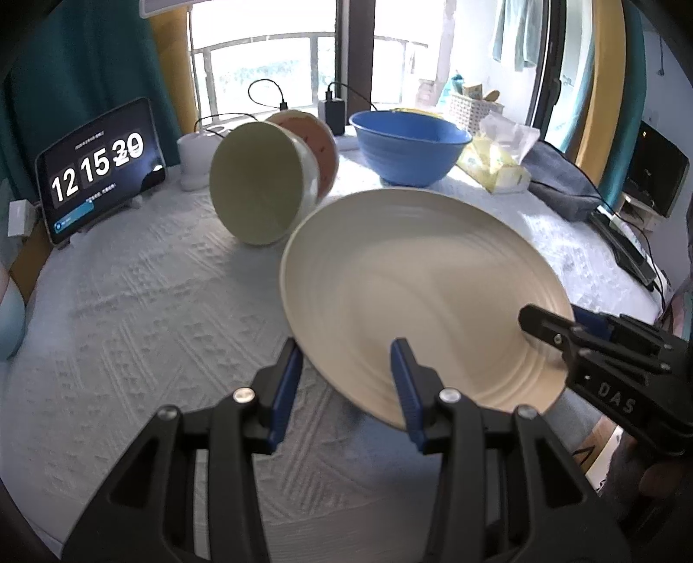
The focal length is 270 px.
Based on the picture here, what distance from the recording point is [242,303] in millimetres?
204

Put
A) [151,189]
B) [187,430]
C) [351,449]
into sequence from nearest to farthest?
[187,430]
[351,449]
[151,189]

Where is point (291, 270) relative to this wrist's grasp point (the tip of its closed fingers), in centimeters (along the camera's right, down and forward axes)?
(-2.8, -3.9, 0.8)

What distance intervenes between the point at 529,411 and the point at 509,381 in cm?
7.7

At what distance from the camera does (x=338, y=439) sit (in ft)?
0.45

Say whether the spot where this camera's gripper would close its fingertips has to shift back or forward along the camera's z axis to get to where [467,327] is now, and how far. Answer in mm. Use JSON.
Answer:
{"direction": "forward", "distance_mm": 26}

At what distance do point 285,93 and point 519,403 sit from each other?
2.11m

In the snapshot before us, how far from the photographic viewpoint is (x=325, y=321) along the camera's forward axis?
13.7cm

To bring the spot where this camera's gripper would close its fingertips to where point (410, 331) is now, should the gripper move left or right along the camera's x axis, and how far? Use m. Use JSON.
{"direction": "right", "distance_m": 0.038}

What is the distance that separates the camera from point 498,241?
19.1cm

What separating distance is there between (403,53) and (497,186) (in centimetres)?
213.2

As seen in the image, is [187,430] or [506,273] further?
[506,273]

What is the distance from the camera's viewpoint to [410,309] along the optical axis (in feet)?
0.53

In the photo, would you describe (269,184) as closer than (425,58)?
Yes

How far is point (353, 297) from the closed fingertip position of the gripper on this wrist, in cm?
3.6

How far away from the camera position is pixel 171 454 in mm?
48

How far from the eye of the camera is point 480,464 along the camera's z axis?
4.7 cm

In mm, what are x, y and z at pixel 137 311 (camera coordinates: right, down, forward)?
(-192, 30, 190)

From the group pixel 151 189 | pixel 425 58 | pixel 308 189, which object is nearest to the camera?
pixel 308 189

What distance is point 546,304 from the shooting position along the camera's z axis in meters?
0.15

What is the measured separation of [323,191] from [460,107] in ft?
1.38

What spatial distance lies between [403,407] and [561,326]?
10.7 centimetres

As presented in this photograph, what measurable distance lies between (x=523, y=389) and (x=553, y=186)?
41.2 centimetres

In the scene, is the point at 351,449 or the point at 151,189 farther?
the point at 151,189

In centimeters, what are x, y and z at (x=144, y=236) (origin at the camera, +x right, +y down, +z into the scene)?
(-25.6, -5.5, 26.5)

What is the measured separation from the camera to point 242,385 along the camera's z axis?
6.17 inches

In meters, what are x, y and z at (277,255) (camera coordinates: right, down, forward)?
(-0.063, -0.022, 0.243)
